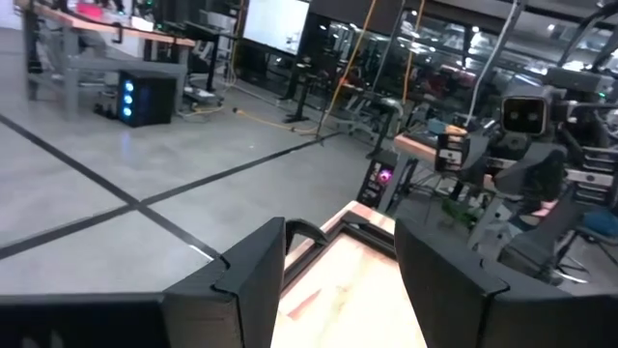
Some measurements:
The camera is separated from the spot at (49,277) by 1.31 m.
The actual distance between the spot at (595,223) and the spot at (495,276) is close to 2.78 m.
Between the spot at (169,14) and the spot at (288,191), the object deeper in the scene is the spot at (169,14).
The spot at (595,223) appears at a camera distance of 2.10 m.
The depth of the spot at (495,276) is 0.06 m.
